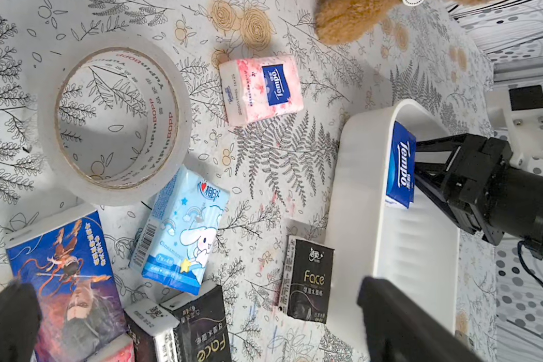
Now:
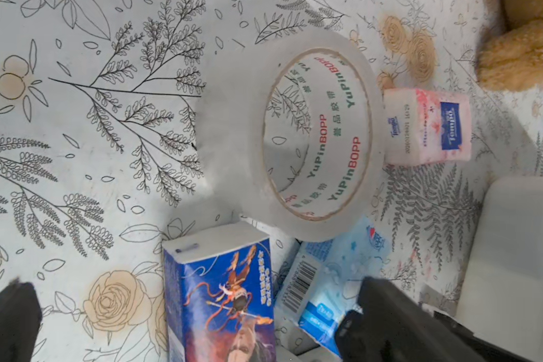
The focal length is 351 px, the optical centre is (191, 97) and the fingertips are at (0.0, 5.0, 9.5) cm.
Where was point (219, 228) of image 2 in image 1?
[62, 213]
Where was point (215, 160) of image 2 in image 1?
[47, 157]
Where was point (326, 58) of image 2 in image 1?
[124, 54]
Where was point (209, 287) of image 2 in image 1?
[37, 262]
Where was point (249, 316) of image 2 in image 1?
[83, 277]
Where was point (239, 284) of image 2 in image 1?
[68, 253]
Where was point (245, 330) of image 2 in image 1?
[81, 289]
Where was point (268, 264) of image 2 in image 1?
[98, 232]
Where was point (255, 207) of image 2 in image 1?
[79, 189]
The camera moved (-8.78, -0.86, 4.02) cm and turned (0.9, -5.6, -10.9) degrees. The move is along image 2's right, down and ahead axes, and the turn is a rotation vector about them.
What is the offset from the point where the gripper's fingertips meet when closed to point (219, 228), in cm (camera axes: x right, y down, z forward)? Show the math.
Match in image 1: (62, 213)
Lens distortion: small
Without the rotation = (62, 213) rotated by (-0.9, 5.6, 10.9) degrees = (80, 193)
Disparity in x = 80 - 219 = -139 px
Pixels from centre = 80 - 191 = -111 px
Depth = (focal length · move right - pixels from centre · move ahead) / disparity = (351 · (-8.78) - (-111) · 4.02) / (-139) = (-3081.78 - (-446.22)) / (-139) = -2635.56 / (-139) = 19.0 cm
Right of the camera ≈ 1.5 cm
Down from the camera ≈ 6.6 cm
From the fingertips = (right, down, depth) - fingertips = (1.5, 6.6, 19.0) - (0.0, 5.0, 9.5) = (1.5, 1.6, 9.5) cm
Between the fingers? no
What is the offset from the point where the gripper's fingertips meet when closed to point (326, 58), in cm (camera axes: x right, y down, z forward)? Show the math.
Match in image 1: (124, 54)
Lens distortion: small
Without the rotation = (124, 54) rotated by (-0.9, 5.6, 10.9) degrees = (168, 52)
Disparity in x = 168 - 326 = -158 px
Pixels from centre = 168 - 191 = -23 px
Depth = (focal length · move right - pixels from centre · move ahead) / disparity = (351 · (-8.78) - (-23) · 4.02) / (-158) = (-3081.78 - (-92.46)) / (-158) = -2989.32 / (-158) = 18.9 cm
Right of the camera = (x - centre x) · depth / focal length = (326 - 191) · 18.9 / 351 = 7.3 cm
Down from the camera = (y - centre y) · depth / focal length = (58 - 97) · 18.9 / 351 = -2.1 cm
From the fingertips = (right, down, depth) - fingertips = (7.3, -2.1, 18.9) - (0.0, 5.0, 9.5) = (7.3, -7.1, 9.4) cm
Between the fingers? no
